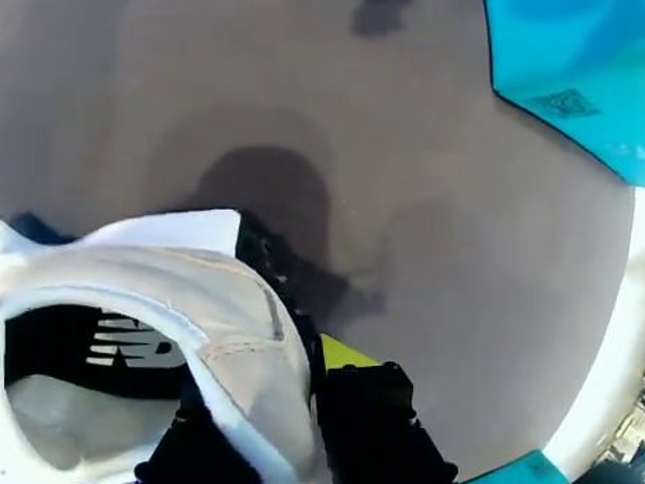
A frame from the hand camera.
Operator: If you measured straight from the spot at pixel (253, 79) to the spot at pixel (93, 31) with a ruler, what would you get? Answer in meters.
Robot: Estimated: 0.122 meters.
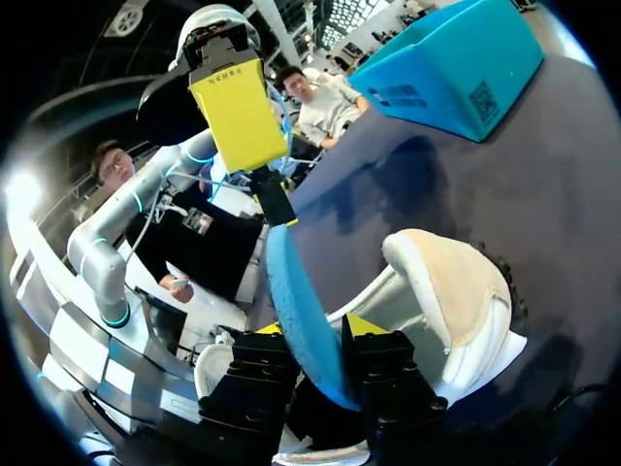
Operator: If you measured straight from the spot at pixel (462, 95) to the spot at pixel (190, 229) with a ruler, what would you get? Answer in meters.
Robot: Estimated: 0.926 meters.
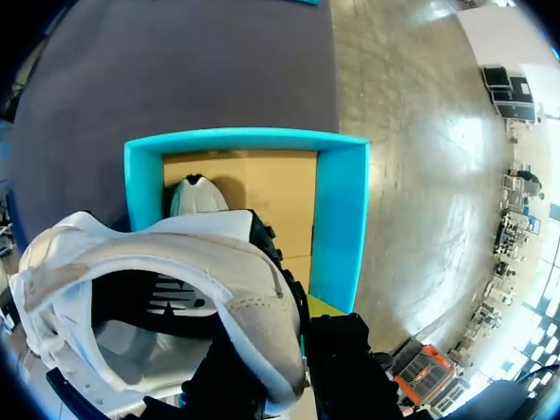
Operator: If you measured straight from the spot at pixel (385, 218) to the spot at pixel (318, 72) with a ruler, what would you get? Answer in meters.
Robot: Estimated: 1.432 meters.
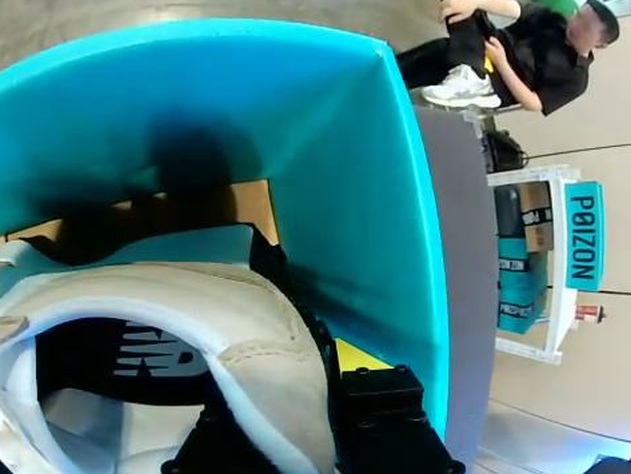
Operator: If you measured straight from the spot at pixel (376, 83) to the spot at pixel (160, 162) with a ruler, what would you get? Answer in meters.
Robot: Estimated: 0.100 meters.
